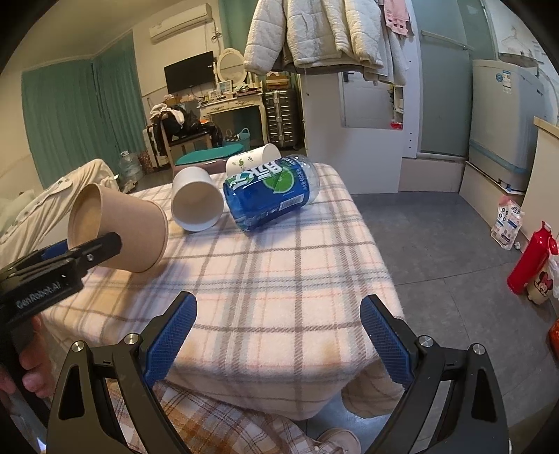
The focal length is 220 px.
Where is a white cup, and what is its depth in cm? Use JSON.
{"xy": [253, 158], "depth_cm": 32.6}
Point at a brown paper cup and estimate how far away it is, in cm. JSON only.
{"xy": [101, 210], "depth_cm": 12.7}
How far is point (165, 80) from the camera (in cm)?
208.9
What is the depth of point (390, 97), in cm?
106.5
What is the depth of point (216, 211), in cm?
28.0
